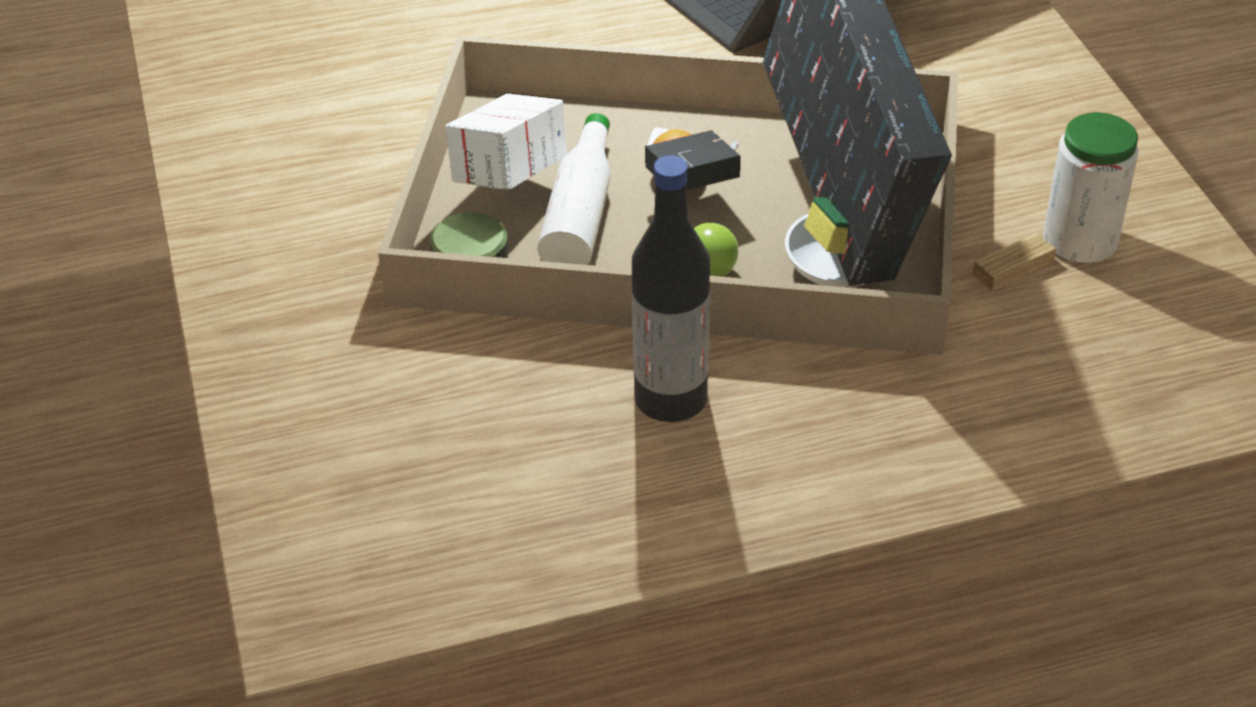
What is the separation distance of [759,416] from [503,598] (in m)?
0.339

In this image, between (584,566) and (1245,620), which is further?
(1245,620)

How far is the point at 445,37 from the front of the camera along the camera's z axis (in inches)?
93.36

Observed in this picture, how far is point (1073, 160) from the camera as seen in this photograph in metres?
1.958

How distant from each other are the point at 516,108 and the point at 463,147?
0.275 ft

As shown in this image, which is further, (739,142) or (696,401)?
(739,142)

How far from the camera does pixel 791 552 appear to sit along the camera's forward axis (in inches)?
69.26

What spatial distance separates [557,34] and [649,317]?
70.0cm

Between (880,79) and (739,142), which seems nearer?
(880,79)

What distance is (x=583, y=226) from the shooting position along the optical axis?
2016mm

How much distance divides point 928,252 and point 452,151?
53.9 cm

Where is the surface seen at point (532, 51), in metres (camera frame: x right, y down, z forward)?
(-0.115, -0.363, 2.232)

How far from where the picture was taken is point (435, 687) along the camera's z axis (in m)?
2.561

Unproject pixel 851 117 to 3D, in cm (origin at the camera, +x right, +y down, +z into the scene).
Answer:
(22.9, -24.2, 190.4)

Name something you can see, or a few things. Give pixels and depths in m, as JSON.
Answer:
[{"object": "box", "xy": [506, 141], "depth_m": 2.013}, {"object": "bottle", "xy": [578, 198], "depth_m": 2.040}]

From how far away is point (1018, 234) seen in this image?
208.0cm

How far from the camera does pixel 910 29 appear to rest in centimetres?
236.6

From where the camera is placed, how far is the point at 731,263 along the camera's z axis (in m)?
2.001
